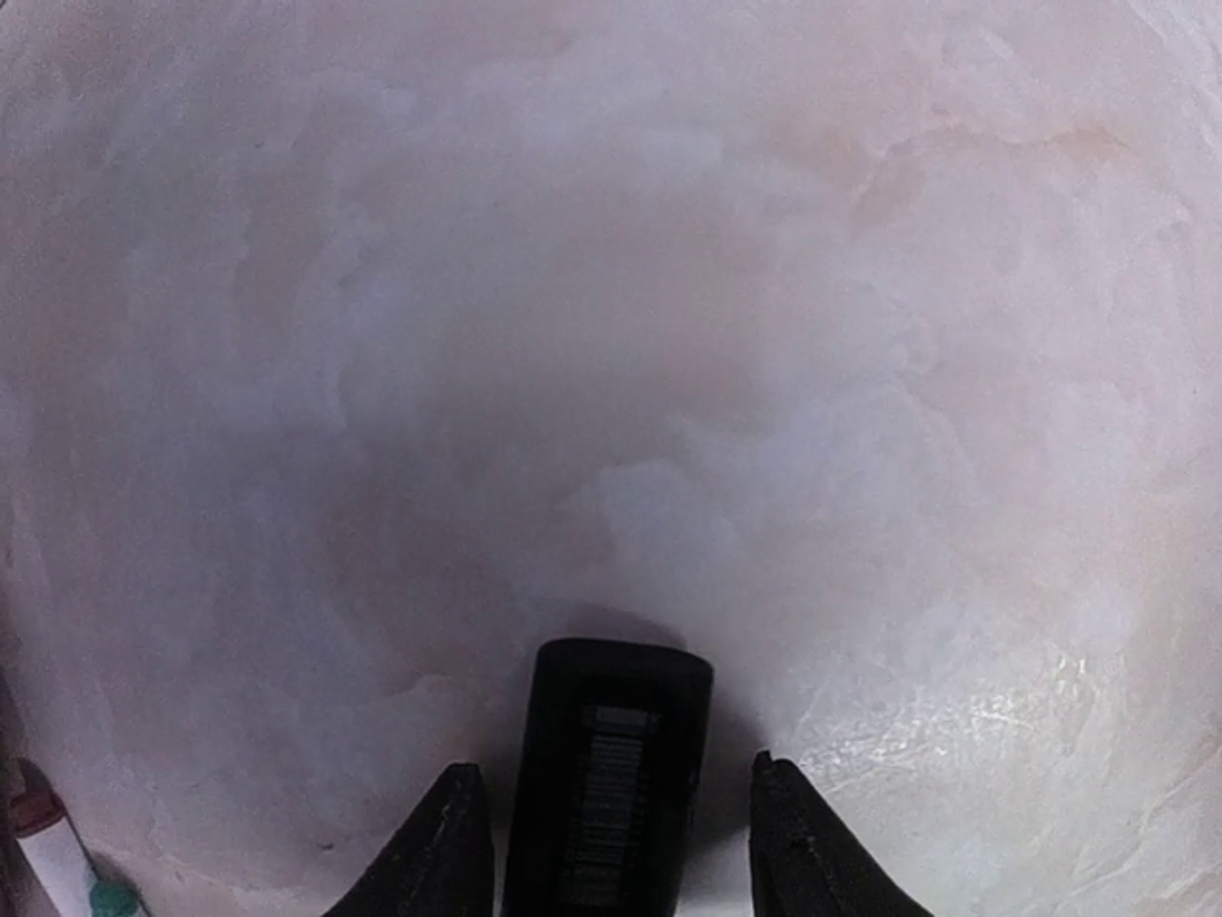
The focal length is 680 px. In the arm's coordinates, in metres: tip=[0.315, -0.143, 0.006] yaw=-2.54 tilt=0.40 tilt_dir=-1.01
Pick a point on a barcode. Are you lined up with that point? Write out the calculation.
Barcode: pixel (611, 774)
Where the gripper would land: (620, 793)
Gap right in the picture ≈ -0.002 m
Gap up in the picture ≈ 0.008 m
Picture right, in the arm's axes = (cos(yaw), sin(yaw)) = (cos(-2.54), sin(-2.54)) = (-0.824, -0.566)
Picture up, in the arm's axes = (-sin(yaw), cos(yaw)) = (0.566, -0.824)
Move = gap right · picture right + gap up · picture up = -0.002 · (-0.824, -0.566) + 0.008 · (0.566, -0.824) = (0.006, -0.005) m
New position = tip + move = (0.315, -0.143) + (0.006, -0.005) = (0.321, -0.148) m
Length of the move = √(0.006² + (-0.005)²) = 0.008 m
Lined up (within 0.02 m)? 0.008 < 0.02, so yes
